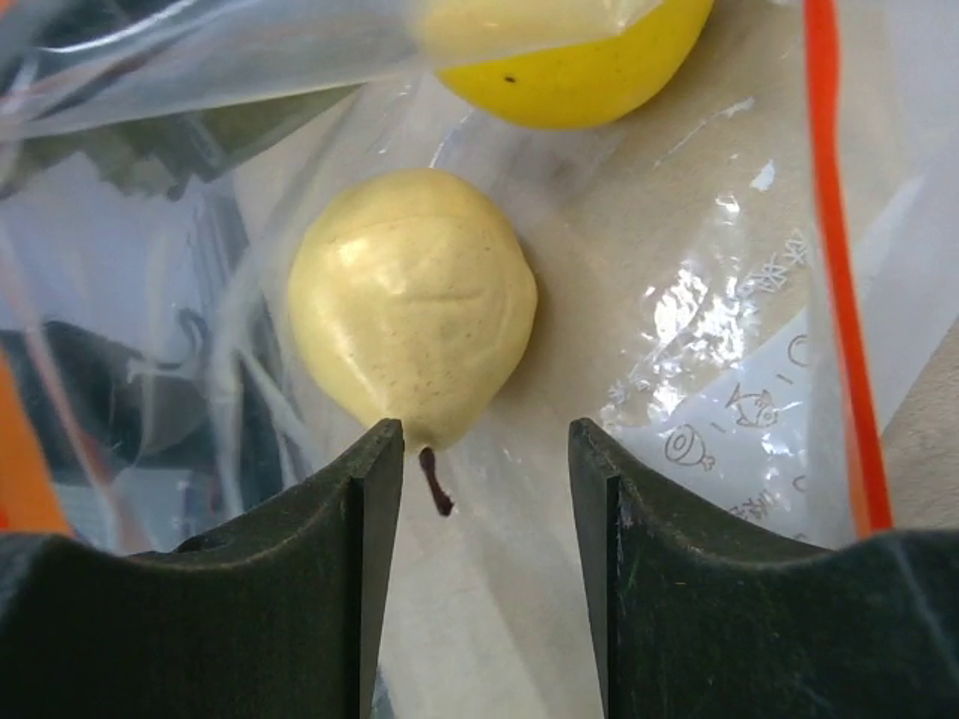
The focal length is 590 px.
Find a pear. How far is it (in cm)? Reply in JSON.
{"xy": [412, 307], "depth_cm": 15.7}
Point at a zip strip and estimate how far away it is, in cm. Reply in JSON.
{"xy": [839, 270], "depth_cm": 12.5}
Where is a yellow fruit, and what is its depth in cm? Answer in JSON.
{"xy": [570, 60], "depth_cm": 13.2}
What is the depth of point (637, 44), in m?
0.131
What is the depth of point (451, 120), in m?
0.253
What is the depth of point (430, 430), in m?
0.162
